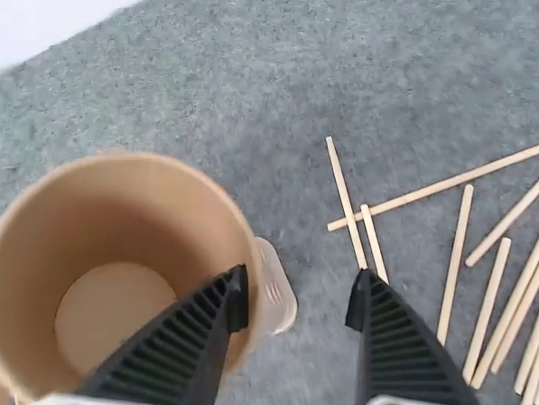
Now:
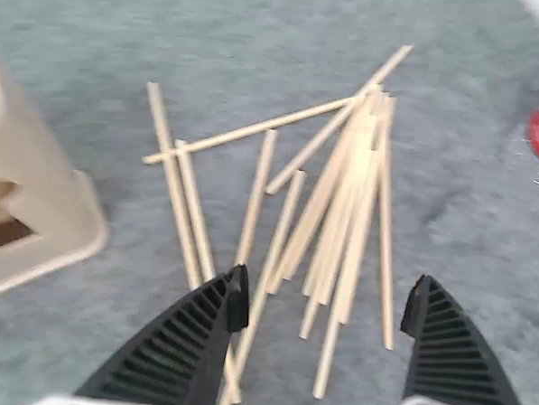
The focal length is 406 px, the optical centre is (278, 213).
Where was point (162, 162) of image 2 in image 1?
[344, 228]
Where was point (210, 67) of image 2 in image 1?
[391, 103]
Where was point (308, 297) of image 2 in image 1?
[521, 396]
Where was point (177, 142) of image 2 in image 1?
[360, 204]
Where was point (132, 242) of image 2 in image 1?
[321, 317]
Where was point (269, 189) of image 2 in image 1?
[469, 260]
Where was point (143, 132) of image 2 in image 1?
[322, 192]
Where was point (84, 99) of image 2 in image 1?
[260, 157]
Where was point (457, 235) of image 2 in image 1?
out of view
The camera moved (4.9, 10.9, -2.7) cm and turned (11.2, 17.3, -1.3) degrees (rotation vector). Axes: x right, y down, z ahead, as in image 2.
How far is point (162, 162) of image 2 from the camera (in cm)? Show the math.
Same point in image 1: (344, 228)
Lens distortion: small
Without the rotation = (344, 228) rotated by (-11.2, -17.3, 1.3) degrees = (219, 310)
Parallax in y = 310 − 162 = 148 px
Pixels from centre = 310 − 213 = 97 px
Depth = (focal length × move down − pixels from centre × move ahead) / parallax = (406 × 10.9 − 97 × (-2.7)) / 148 = (4425.4 − (-261.9)) / 148 = 4687.3 / 148 = 31.7 cm
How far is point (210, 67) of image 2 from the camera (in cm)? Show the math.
Same point in image 1: (391, 103)
Lens distortion: small
Without the rotation = (391, 103) rotated by (-11.2, -17.3, 1.3) degrees = (265, 189)
Parallax in y = 189 − 67 = 122 px
Pixels from centre = 189 − 213 = -24 px
Depth = (focal length × move down − pixels from centre × move ahead) / parallax = (406 × 10.9 − (-24) × (-2.7)) / 122 = (4425.4 − 64.8) / 122 = 4360.6 / 122 = 35.7 cm
